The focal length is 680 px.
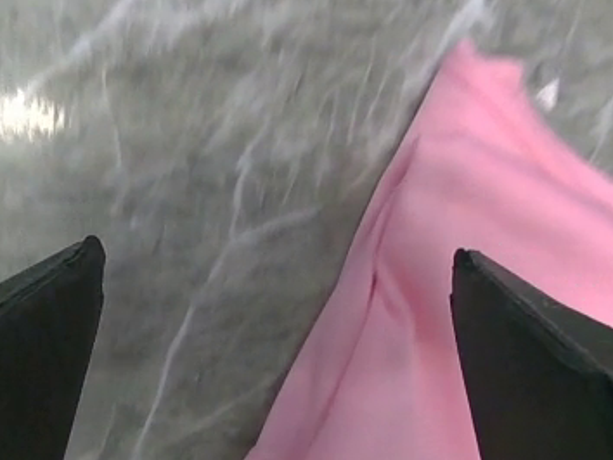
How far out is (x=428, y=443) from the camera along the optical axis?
0.219m

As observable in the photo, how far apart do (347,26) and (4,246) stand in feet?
0.389

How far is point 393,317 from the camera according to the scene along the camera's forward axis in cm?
21.8

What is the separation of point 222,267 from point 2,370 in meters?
0.102

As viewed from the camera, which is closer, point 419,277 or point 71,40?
point 71,40

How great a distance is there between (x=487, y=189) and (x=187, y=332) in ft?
0.349

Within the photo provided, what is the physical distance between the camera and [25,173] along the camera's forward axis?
181 millimetres

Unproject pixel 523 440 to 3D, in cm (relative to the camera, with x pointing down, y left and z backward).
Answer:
(3.1, -3.2, -10.3)

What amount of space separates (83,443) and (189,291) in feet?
0.167

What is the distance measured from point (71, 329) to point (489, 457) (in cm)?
8.0

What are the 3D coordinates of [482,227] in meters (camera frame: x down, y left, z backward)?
(-0.001, -0.058, -0.224)

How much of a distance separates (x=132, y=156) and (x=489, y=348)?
4.51 inches

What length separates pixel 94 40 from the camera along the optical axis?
0.184 m

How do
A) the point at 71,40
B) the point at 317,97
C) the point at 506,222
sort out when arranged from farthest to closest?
the point at 506,222 > the point at 317,97 > the point at 71,40

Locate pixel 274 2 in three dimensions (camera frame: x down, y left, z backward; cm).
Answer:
(-6.8, 1.0, -19.9)

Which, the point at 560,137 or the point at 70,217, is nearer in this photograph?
the point at 70,217

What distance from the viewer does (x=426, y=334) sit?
0.219m

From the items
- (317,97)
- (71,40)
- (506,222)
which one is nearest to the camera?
(71,40)

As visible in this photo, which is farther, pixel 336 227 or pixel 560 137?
pixel 560 137

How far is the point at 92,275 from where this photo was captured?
143 mm

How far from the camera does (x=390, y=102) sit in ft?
0.703

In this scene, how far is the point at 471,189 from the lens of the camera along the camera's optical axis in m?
0.222

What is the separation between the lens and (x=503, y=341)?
0.367 ft
